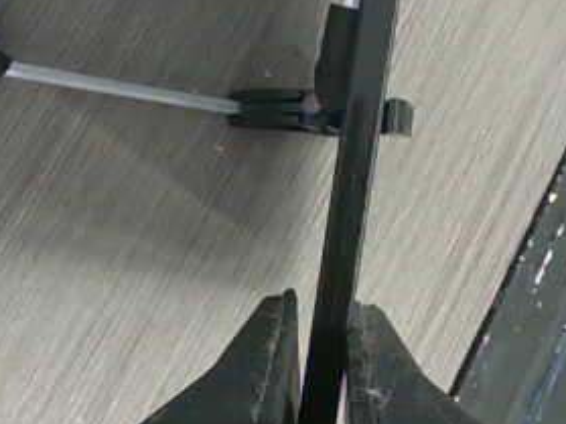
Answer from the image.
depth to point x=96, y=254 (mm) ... 303
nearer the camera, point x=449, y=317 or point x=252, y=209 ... point x=252, y=209
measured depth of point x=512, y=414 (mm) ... 448
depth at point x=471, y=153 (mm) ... 406
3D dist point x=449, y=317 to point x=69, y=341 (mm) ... 187
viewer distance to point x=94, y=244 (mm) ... 303
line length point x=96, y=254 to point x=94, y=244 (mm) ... 4
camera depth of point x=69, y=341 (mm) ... 303
